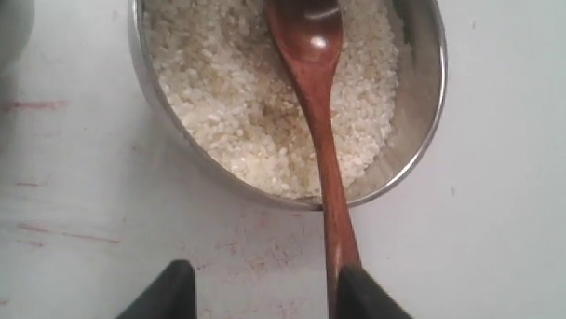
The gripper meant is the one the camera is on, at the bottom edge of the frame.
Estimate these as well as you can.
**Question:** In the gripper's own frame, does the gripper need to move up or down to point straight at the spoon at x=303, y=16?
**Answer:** The gripper should go up.

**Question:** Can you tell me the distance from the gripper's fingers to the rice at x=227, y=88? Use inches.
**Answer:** Something like 4.1in.

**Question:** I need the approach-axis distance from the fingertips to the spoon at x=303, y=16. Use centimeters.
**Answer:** Approximately 11.4cm.

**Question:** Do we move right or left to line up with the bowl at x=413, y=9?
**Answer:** Right, no doubt.

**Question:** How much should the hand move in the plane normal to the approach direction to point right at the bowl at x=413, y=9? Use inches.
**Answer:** You'd move 2.7in right and 2.9in up.

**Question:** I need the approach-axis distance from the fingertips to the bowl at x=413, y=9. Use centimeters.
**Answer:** About 13.6cm, forward only.

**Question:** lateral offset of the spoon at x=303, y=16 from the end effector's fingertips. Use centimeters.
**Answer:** From here, 1.5cm right.

